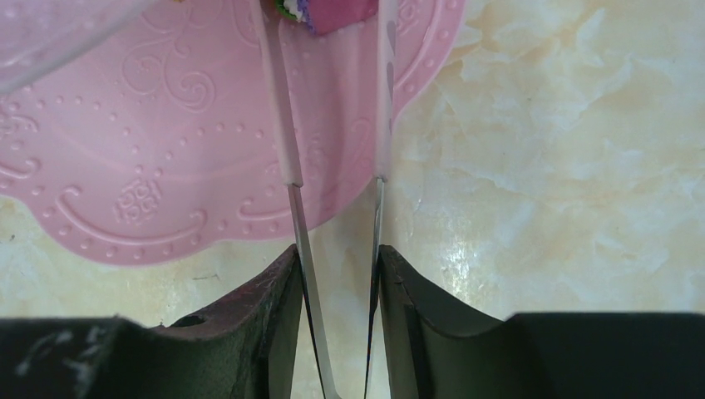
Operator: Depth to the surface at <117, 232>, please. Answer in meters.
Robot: Depth: 0.168 meters.
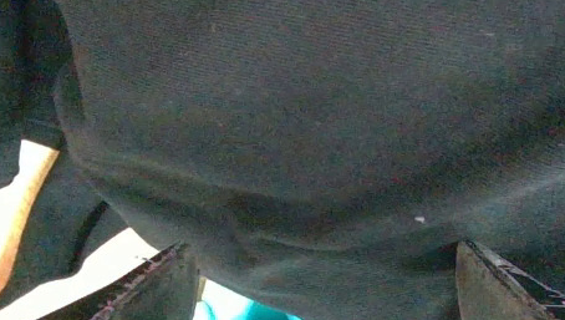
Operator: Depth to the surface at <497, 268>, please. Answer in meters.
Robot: Depth: 0.116 meters.
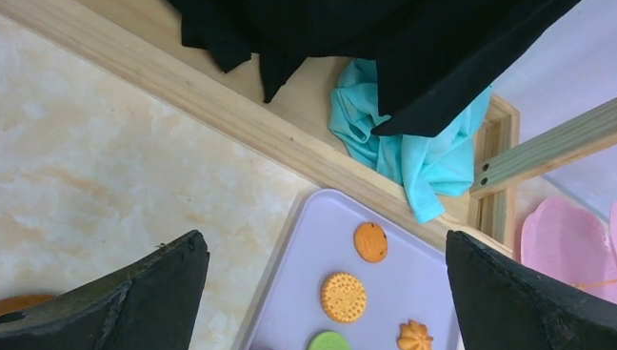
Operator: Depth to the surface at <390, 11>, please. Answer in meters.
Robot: Depth: 0.314 meters.
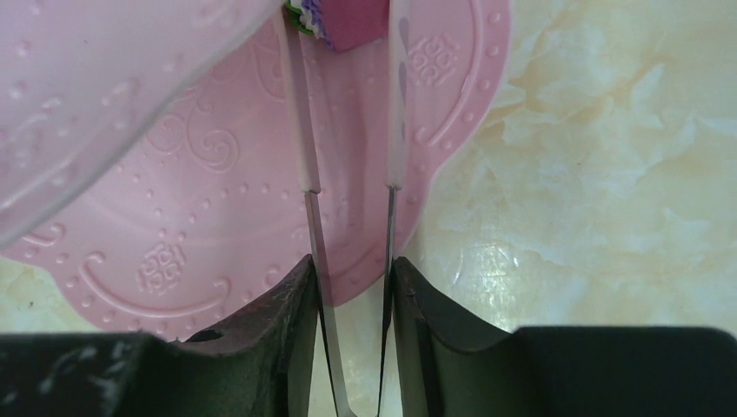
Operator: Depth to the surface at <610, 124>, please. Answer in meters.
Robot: Depth: 0.158 meters.
